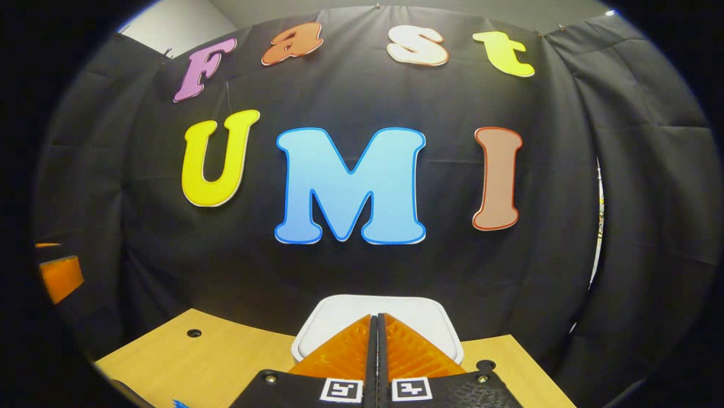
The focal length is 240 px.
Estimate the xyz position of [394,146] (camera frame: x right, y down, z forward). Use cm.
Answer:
(7.1, -14.6, 49.7)

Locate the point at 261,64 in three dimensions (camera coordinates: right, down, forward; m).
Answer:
(-0.327, -0.509, 0.560)

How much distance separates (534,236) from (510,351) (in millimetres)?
387

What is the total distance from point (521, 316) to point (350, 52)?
1.016 m

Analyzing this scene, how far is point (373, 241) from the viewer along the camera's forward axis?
49.7 cm

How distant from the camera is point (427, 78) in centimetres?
51.5

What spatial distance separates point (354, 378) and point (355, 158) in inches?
18.61

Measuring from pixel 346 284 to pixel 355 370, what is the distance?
47.0cm

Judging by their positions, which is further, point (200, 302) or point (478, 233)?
point (200, 302)

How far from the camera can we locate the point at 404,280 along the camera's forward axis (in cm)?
52.1

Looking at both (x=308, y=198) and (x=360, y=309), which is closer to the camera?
(x=360, y=309)

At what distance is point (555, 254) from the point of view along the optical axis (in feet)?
1.497

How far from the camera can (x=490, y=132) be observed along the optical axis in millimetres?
486

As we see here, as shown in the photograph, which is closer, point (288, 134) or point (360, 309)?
point (360, 309)

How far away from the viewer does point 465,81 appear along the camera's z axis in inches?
19.99

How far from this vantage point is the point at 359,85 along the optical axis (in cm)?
52.2

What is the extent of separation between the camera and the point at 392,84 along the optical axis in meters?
0.517

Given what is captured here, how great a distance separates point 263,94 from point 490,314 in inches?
37.85

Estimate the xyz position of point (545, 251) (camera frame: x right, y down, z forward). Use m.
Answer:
(0.503, 0.140, 0.475)

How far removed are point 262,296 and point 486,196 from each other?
656 millimetres

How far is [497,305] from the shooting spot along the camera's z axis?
0.518 meters
